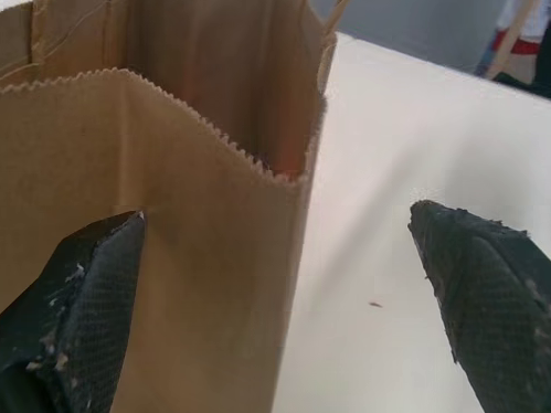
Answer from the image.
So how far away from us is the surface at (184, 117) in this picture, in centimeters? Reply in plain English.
Relative to the camera, the surface at (184, 117) sits at a depth of 8.9 cm.
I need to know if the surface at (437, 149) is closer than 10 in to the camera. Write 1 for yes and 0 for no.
0
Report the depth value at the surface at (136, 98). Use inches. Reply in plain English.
The surface at (136, 98) is at a depth of 3.7 in.
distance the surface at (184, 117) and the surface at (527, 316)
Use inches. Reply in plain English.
Measured point to point, the surface at (184, 117) and the surface at (527, 316) are 2.8 in apart.
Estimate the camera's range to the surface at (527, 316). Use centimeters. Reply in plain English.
The surface at (527, 316) lies at roughly 6.7 cm from the camera.
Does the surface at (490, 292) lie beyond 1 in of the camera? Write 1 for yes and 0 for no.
1
